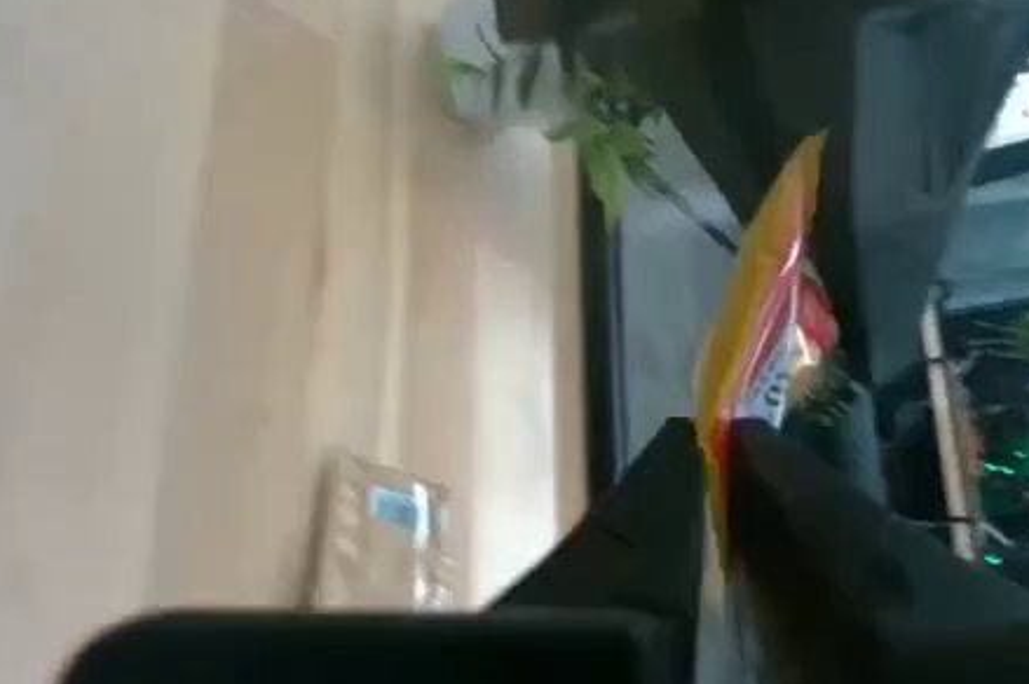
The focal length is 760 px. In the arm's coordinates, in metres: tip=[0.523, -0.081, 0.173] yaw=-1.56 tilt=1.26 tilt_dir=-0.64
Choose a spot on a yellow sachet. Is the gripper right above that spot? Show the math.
Yellow sachet: pixel (769, 298)
Where the gripper would land: (21, 570)
Offset right in the image: about -0.003 m
Offset up in the image: about 0.021 m
Image right, in the arm's axes = (cos(yaw), sin(yaw)) = (cos(-1.56), sin(-1.56)) = (0.011, -1.000)
Image up, in the arm's axes = (-sin(yaw), cos(yaw)) = (1.000, 0.011)
Move = offset right * image right + offset up * image up = -0.003 * (0.011, -1.000) + 0.021 * (1.000, 0.011) = (0.021, 0.003) m
Goal = tip + move = (0.523, -0.081) + (0.021, 0.003) = (0.544, -0.078) m
Distance to move = sqrt(0.021^2 + 0.003^2) = 0.021 m
Lined up (within 0.02 m)? 0.021 >= 0.02, so no
